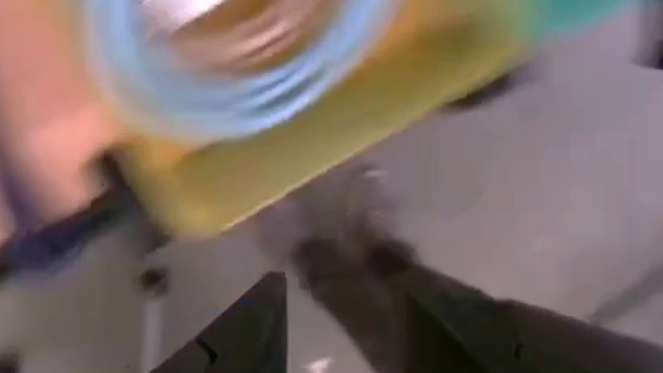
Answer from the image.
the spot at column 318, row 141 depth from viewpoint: 26.2 cm
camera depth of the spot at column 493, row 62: 27.2 cm
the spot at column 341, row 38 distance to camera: 24.8 cm
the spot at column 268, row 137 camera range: 26.6 cm
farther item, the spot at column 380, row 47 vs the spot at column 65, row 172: the spot at column 380, row 47
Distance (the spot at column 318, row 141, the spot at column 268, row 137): 2.6 cm
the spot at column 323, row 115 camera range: 27.3 cm
